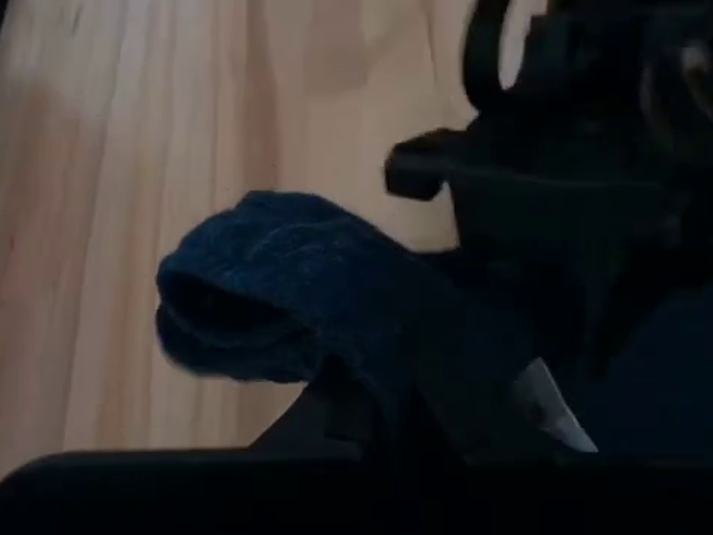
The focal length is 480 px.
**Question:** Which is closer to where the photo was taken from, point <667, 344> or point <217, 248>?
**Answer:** Point <217, 248>.

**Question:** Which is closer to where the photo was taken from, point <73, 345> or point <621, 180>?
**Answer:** Point <621, 180>.

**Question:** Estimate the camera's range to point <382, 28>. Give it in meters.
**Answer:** 0.360 metres.

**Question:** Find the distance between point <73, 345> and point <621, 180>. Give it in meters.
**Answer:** 0.335 metres.

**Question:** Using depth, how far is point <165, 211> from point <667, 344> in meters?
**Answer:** 0.322 metres.

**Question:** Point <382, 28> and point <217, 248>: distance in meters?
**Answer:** 0.308 metres.

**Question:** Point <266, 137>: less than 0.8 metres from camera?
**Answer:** Yes.

